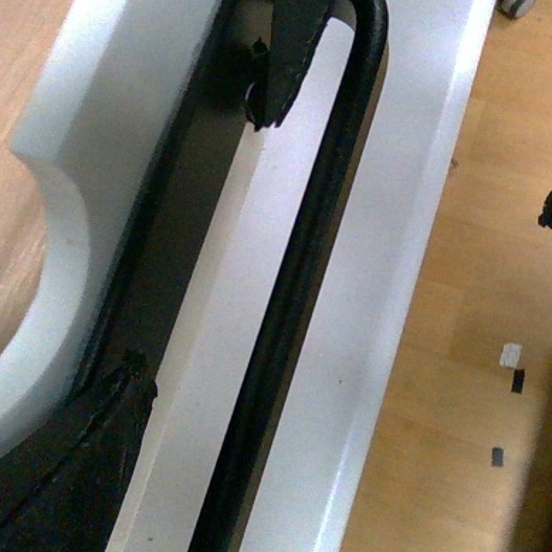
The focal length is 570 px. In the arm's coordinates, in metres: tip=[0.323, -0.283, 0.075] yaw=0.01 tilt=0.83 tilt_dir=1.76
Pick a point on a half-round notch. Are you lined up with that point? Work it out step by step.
Half-round notch: pixel (63, 239)
Where the gripper would land if lowered straight down: (418, 409)
Error right in the image ≈ -0.046 m
Error up in the image ≈ 0.017 m
Image right, in the arm's axes = (cos(yaw), sin(yaw)) = (cos(0.01), sin(0.01)) = (1.000, 0.010)
Image up, in the arm's axes = (-sin(yaw), cos(yaw)) = (-0.010, 1.000)
Move = error right · image right + error up · image up = -0.046 · (1.000, 0.010) + 0.017 · (-0.010, 1.000) = (-0.046, 0.017) m
New position = tip + move = (0.323, -0.283) + (-0.046, 0.017) = (0.277, -0.266) m
Distance to move = √((-0.046)² + 0.017²) = 0.049 m
Lined up (within 0.02 m)? 0.049 ≥ 0.02, so no
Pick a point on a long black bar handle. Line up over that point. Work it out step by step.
Long black bar handle: pixel (288, 311)
Where the gripper would land if lowered straight down: (418, 409)
Error right in the image ≈ -0.014 m
Error up in the image ≈ 0.009 m
Image right, in the arm's axes = (cos(yaw), sin(yaw)) = (cos(0.01), sin(0.01)) = (1.000, 0.010)
Image up, in the arm's axes = (-sin(yaw), cos(yaw)) = (-0.010, 1.000)
Move = error right · image right + error up · image up = -0.014 · (1.000, 0.010) + 0.009 · (-0.010, 1.000) = (-0.014, 0.009) m
New position = tip + move = (0.323, -0.283) + (-0.014, 0.009) = (0.309, -0.274) m
Distance to move = √((-0.014)² + 0.009²) = 0.017 m
Lined up to begin with (within 0.02 m)? 0.017 < 0.02, so yes
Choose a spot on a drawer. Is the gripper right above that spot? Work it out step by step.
Drawer: pixel (366, 253)
Where the gripper would land if lowered straight down: (418, 409)
Error right in the image ≈ -0.015 m
Error up in the image ≈ 0.067 m
Image right, in the arm's axes = (cos(yaw), sin(yaw)) = (cos(0.01), sin(0.01)) = (1.000, 0.010)
Image up, in the arm's axes = (-sin(yaw), cos(yaw)) = (-0.010, 1.000)
Move = error right · image right + error up · image up = -0.015 · (1.000, 0.010) + 0.067 · (-0.010, 1.000) = (-0.016, 0.067) m
New position = tip + move = (0.323, -0.283) + (-0.016, 0.067) = (0.307, -0.216) m
Distance to move = √((-0.016)² + 0.067²) = 0.069 m
Lined up (within 0.02 m)? 0.069 ≥ 0.02, so no
